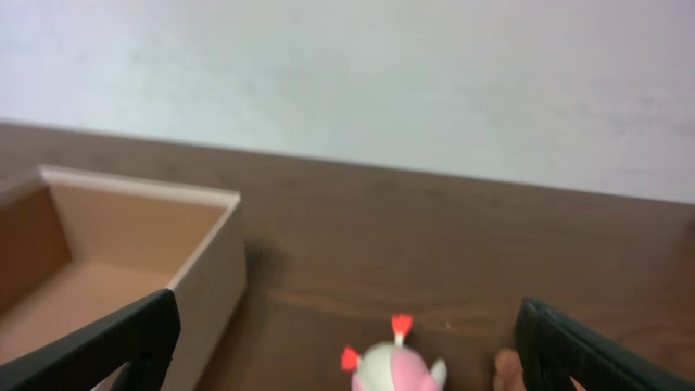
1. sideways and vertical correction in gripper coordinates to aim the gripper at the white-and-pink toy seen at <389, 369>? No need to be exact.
3 cm to the right, 13 cm down
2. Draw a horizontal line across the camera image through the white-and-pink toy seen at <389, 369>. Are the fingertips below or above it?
above
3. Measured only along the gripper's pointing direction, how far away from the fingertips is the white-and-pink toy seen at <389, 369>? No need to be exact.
about 9 cm
